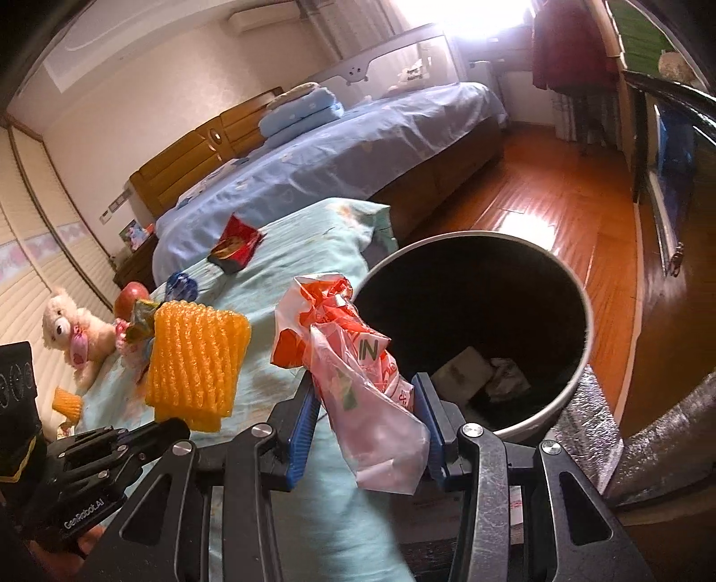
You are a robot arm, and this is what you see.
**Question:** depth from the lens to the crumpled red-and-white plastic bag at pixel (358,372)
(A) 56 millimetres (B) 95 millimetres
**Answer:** (B)

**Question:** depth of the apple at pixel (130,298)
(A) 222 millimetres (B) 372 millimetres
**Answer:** (B)

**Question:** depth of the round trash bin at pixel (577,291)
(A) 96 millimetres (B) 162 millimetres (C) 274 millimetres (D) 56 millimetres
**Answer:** (B)

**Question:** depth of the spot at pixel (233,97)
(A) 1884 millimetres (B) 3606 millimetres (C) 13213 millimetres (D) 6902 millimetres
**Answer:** (A)

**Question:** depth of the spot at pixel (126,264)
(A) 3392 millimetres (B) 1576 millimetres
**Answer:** (B)

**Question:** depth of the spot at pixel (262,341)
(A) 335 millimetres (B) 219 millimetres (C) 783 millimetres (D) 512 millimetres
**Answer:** (B)

